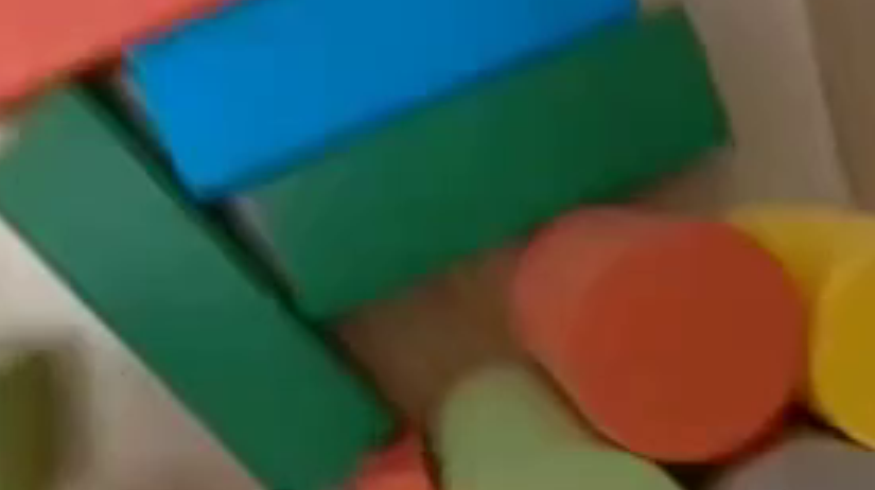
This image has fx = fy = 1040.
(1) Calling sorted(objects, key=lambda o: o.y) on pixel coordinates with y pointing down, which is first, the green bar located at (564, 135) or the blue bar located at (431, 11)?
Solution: the blue bar
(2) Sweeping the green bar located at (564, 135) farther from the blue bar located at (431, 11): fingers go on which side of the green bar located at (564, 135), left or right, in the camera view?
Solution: left
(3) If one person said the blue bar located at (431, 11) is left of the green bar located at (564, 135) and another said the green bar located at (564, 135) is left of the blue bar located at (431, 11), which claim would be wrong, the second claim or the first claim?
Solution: the second claim
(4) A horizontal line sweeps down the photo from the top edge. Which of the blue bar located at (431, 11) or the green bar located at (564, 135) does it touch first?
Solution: the blue bar
